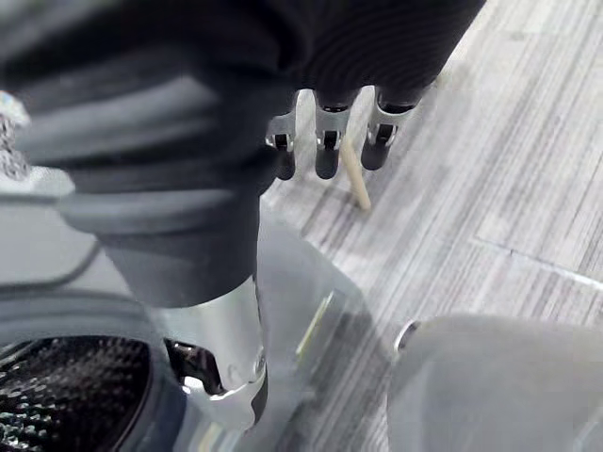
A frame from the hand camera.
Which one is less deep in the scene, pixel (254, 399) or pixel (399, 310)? pixel (254, 399)
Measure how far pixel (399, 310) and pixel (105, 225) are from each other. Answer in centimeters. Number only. 56.0
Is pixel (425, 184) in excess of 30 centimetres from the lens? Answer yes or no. yes
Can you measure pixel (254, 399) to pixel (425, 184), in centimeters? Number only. 61.2
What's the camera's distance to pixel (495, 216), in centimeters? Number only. 52.8
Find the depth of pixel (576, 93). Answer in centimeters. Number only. 54.5
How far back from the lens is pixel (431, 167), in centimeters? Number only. 61.3
